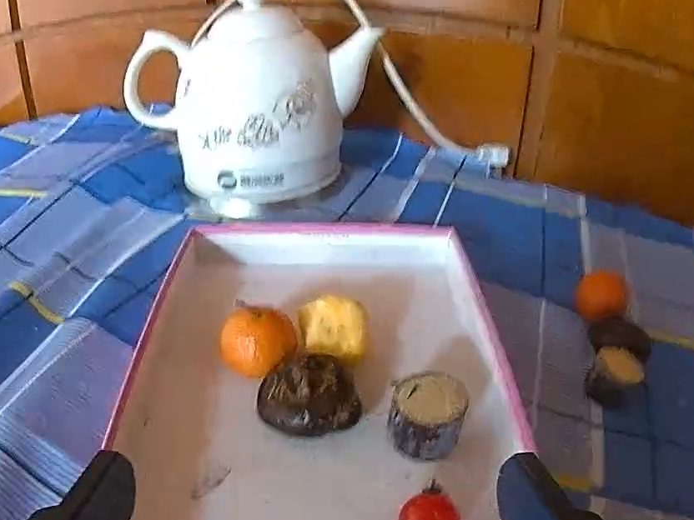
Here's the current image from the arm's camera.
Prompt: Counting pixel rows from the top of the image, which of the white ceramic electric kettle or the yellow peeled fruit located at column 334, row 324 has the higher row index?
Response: The yellow peeled fruit

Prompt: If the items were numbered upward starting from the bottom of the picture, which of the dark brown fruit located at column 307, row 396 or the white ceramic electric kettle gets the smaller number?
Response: The dark brown fruit

